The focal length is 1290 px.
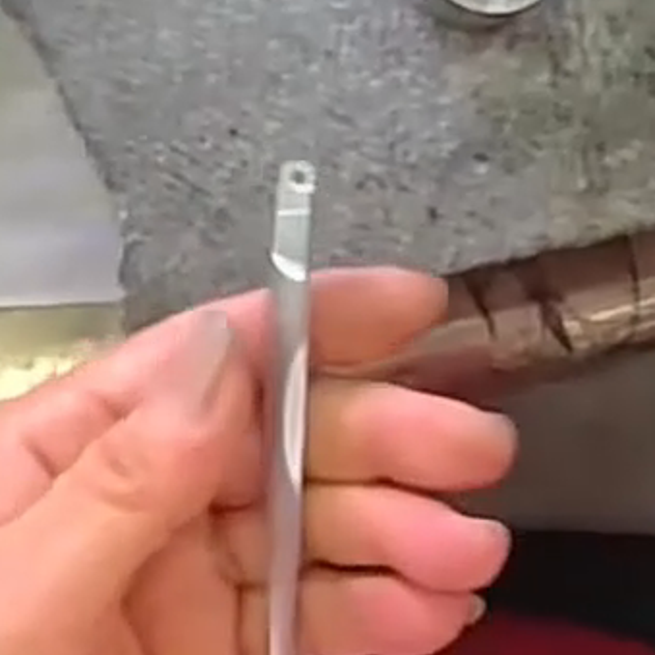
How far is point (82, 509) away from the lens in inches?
8.28

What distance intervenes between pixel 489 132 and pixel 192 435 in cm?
12.3

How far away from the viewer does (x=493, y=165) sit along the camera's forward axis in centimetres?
30.1

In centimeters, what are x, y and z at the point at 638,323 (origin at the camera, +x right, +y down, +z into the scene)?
(8.7, -0.2, 37.5)

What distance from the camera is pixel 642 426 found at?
1.370 feet

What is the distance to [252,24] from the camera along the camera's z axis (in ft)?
0.951

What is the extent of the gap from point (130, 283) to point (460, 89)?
88 millimetres

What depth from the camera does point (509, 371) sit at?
0.367m

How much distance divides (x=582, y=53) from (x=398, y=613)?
141mm

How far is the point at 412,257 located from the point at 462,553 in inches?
3.65

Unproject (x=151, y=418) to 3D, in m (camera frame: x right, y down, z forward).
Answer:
(-0.030, 0.015, 0.219)

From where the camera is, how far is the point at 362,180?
297mm

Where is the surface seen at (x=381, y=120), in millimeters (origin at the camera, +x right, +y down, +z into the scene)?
(12, -48, 297)

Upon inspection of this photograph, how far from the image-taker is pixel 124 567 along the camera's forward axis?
210mm

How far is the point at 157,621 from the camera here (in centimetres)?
24.4

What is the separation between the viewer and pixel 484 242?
303mm
